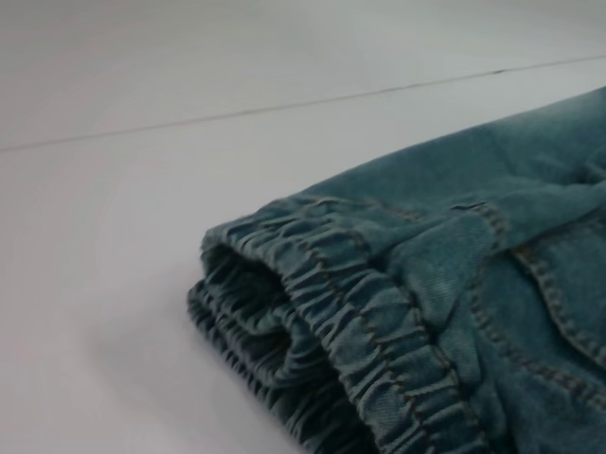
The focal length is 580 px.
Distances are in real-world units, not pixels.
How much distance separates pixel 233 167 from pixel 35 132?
15.3cm

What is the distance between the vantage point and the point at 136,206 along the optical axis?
350 mm

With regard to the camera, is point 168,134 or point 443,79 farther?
point 443,79

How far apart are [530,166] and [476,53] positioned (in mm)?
327

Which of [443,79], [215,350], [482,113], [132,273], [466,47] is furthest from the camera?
[466,47]

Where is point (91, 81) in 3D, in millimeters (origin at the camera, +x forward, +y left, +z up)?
(522, 184, 134)

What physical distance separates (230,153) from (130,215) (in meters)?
0.102

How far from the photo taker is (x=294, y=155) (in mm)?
420

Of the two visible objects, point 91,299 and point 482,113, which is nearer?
point 91,299

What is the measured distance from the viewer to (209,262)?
0.861ft

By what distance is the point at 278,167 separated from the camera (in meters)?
0.403

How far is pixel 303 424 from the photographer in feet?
0.727

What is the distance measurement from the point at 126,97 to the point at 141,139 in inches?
3.32

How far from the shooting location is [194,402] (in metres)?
0.232

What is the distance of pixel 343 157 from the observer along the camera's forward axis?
421mm

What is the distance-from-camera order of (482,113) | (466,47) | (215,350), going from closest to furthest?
(215,350) → (482,113) → (466,47)

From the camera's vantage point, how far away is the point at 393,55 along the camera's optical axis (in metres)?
0.635

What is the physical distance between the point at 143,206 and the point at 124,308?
9.2 cm

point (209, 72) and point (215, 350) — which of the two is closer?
point (215, 350)

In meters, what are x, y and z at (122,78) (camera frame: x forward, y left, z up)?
(0.533, 0.159, 0.140)

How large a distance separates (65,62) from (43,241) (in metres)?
0.308

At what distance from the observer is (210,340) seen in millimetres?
255

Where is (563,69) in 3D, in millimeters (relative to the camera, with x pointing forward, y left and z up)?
(624, -286, 173)
